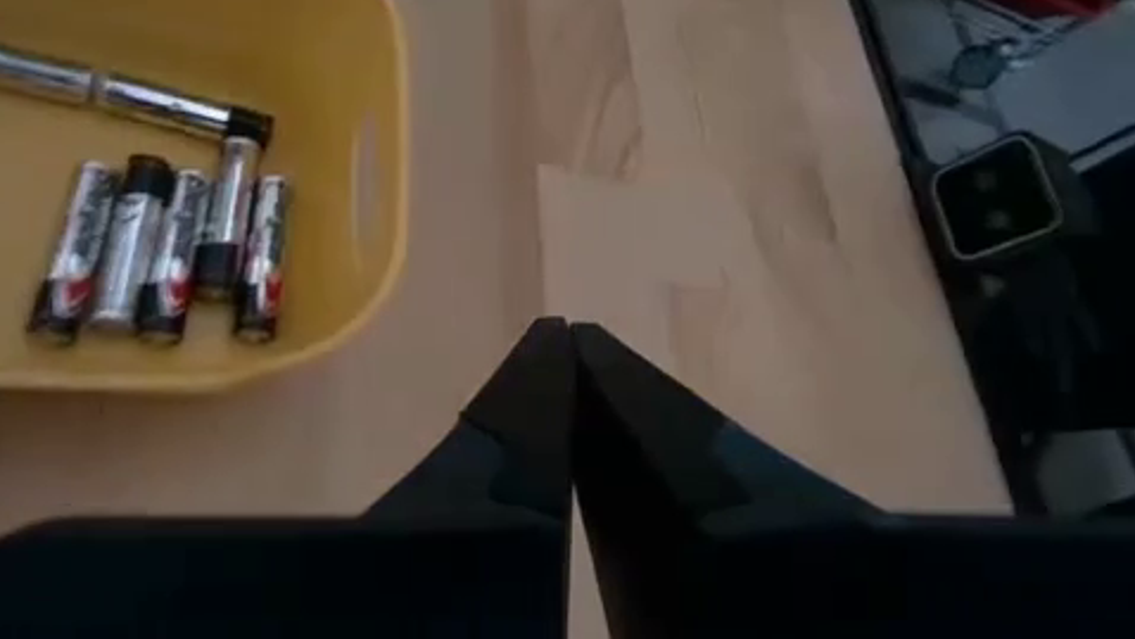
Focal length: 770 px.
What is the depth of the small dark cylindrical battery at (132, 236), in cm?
18.8
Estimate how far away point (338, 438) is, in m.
0.190
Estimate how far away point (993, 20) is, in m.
1.929
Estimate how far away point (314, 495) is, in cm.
18.2
